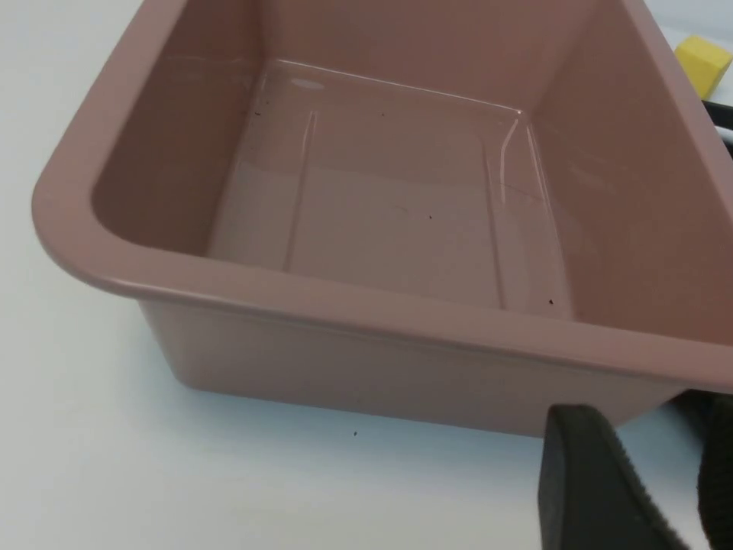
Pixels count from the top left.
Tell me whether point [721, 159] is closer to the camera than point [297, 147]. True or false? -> true
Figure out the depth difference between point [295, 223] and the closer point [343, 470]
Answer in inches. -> around 3.3 inches
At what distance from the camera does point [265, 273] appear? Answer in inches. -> around 6.7 inches
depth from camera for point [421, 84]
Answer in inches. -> around 16.6 inches
